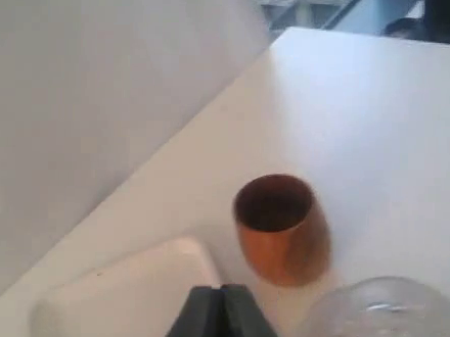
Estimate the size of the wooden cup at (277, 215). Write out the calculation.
Actual size ~ 9.4 cm
Endpoints: (264, 176), (300, 284)
Apparent size = sqrt((300 - 264)**2 + (284 - 176)**2) = 114 px
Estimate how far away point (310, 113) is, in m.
0.602
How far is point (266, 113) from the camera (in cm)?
62.8
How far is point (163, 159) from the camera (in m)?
0.620
